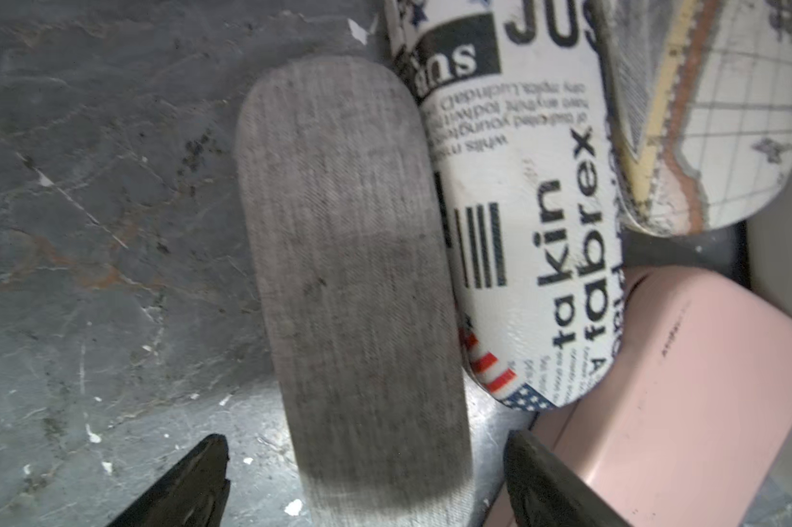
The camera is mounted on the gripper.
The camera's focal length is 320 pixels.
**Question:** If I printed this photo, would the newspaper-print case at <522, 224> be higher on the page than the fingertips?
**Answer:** Yes.

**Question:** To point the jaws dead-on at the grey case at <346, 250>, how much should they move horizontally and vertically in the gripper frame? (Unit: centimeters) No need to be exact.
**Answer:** Left 1 cm, up 5 cm.

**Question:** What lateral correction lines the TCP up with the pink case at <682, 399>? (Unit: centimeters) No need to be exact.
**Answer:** Right 11 cm.

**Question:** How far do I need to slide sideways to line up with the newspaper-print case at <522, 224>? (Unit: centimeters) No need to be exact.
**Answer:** Right 4 cm.

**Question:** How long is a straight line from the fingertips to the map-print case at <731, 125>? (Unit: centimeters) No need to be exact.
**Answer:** 15 cm.

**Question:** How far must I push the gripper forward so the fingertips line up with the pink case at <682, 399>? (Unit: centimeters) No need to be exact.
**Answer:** 2 cm.

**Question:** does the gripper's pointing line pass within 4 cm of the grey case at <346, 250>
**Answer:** No.

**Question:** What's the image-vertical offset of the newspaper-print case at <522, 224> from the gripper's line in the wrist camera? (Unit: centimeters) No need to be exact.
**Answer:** Up 6 cm.

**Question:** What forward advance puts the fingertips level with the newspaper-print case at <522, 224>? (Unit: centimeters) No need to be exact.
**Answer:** 3 cm.

